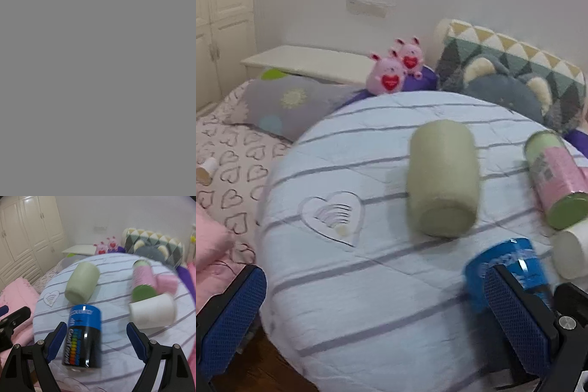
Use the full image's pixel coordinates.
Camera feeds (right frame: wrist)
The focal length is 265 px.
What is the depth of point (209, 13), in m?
1.18
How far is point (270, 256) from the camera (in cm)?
22.5
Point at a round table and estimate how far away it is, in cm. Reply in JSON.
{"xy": [379, 316], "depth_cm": 18.8}
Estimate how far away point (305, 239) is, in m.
0.23
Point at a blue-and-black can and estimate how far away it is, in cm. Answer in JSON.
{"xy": [524, 264], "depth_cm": 16.2}
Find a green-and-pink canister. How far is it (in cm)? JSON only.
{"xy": [557, 181], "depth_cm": 25.3}
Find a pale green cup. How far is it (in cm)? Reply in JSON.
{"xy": [441, 177], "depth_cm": 22.3}
